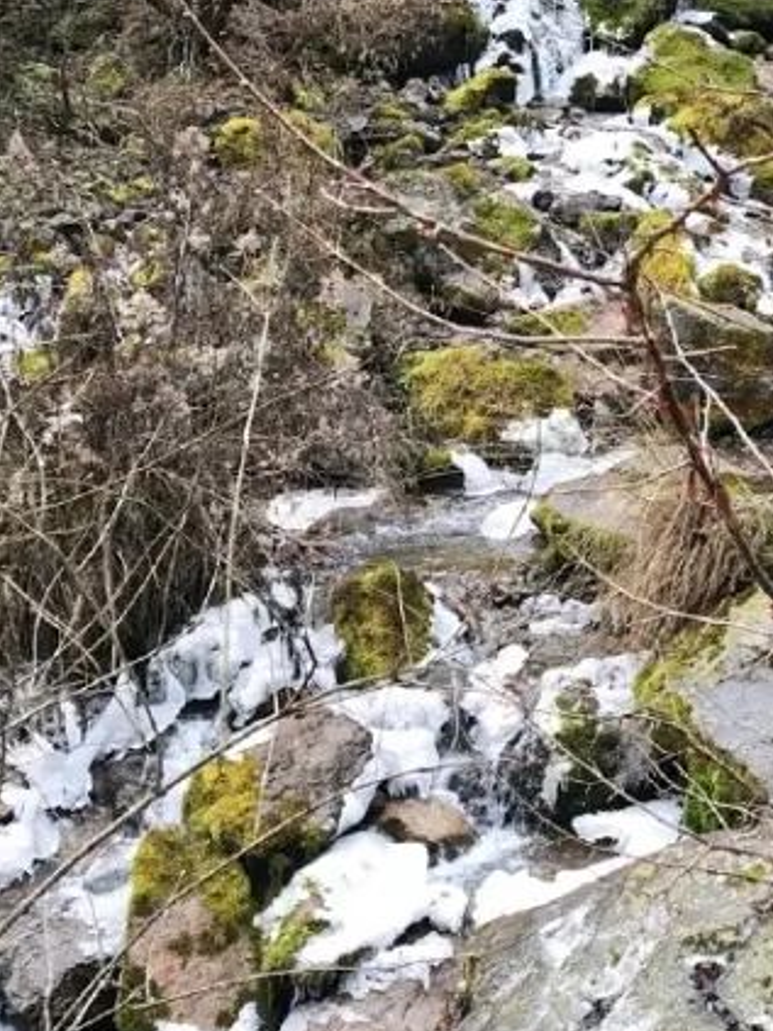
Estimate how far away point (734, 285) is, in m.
8.609
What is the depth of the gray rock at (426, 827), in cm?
475.8
